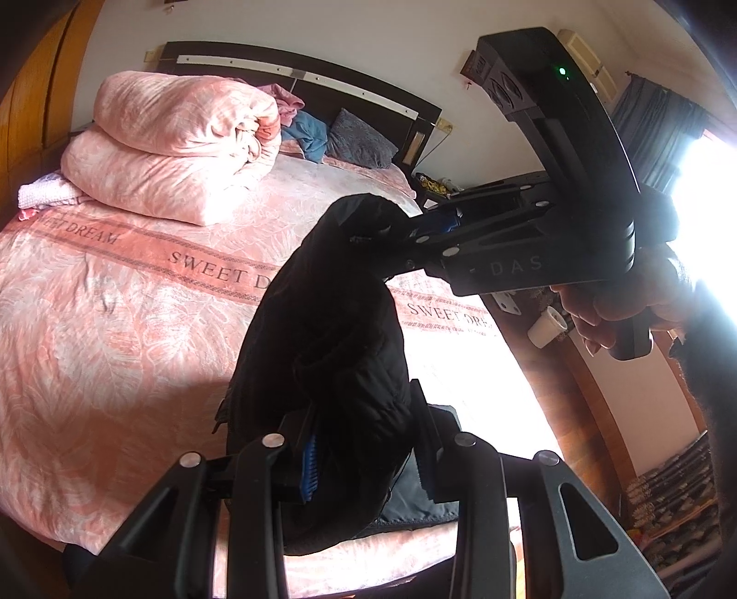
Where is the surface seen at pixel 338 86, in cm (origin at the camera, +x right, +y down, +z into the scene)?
(-17.7, -138.9, 132.8)

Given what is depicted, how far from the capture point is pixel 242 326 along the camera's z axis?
47.1cm

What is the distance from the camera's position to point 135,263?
1.441 feet

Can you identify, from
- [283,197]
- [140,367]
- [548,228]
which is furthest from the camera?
[283,197]

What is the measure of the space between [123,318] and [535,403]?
977mm

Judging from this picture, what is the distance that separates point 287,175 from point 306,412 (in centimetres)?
114.9

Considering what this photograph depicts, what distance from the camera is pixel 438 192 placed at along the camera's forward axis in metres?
1.738

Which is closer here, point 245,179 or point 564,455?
point 245,179

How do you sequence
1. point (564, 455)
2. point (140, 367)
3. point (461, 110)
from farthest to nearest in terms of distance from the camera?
1. point (461, 110)
2. point (564, 455)
3. point (140, 367)

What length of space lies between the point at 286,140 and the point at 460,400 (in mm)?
1363

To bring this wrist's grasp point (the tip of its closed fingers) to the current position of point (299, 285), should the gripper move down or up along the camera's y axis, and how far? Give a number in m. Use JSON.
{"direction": "up", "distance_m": 0.047}

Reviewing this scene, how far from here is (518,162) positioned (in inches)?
74.59

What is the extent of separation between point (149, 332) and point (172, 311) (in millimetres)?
64

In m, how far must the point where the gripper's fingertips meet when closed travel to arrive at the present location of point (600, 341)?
0.152

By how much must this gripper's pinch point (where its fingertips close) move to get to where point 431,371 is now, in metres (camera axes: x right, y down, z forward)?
(0.137, 0.089, 0.454)

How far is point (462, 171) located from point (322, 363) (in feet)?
7.363

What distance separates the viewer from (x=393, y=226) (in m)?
0.147

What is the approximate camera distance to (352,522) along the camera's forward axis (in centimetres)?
10.4

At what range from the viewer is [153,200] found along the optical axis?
0.510 metres

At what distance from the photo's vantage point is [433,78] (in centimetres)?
137.7

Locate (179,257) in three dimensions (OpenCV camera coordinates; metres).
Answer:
(-0.408, -0.119, 0.508)

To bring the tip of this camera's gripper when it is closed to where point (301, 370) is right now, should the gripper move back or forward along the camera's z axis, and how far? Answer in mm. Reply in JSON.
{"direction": "back", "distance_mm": 21}

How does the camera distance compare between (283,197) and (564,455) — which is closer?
(283,197)

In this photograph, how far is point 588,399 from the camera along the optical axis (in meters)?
1.667

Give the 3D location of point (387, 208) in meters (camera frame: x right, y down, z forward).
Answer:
(0.011, -0.056, 0.146)

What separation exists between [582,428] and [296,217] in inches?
85.54
